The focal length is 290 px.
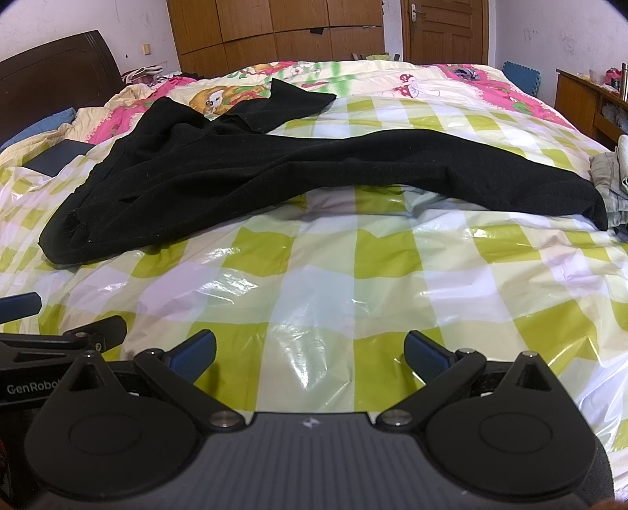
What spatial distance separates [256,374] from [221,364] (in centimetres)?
2.3

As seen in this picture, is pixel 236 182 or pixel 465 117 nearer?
pixel 236 182

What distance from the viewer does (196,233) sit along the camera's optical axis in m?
0.27

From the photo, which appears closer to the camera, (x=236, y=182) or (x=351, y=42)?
(x=236, y=182)

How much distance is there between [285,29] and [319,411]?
2.29 m

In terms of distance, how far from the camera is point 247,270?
0.22 metres

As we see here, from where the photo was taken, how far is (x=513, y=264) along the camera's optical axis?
188 millimetres

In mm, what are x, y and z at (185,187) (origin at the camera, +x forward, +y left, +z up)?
(296, 140, 88)

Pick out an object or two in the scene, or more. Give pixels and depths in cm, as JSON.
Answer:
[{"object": "cartoon quilt", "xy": [451, 90], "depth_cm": 57.3}, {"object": "green-checked plastic sheet", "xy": [314, 283], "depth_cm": 20.5}]

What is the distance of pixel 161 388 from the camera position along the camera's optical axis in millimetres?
63

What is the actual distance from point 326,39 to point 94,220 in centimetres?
209.1

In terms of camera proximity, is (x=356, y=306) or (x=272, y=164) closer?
(x=356, y=306)

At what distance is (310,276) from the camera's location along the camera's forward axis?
0.21 m

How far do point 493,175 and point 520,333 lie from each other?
0.22 meters

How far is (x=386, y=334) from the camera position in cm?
16.5

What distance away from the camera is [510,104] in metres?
0.55

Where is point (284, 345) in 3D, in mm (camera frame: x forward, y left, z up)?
(165, 16, -46)

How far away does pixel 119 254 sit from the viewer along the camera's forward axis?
25.9 centimetres
